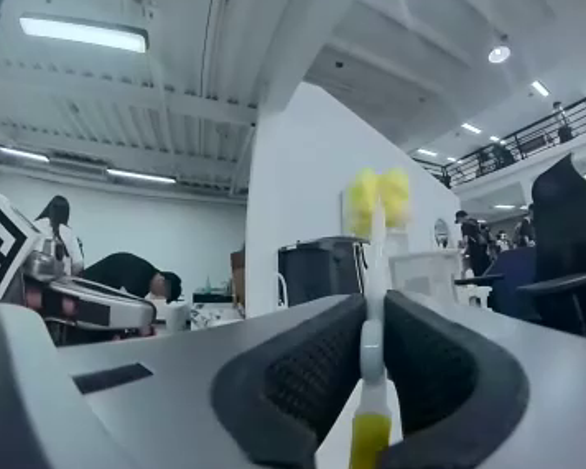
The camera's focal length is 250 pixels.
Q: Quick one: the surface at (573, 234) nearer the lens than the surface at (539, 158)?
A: Yes.
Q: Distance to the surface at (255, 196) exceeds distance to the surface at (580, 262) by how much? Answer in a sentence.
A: The surface at (255, 196) is farther by 6 ft.
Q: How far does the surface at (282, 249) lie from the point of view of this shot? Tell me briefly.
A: 7 ft.
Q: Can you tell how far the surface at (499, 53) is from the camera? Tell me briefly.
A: Roughly 10 ft from the viewpoint.
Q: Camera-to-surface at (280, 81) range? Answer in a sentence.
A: It's 6 ft away.
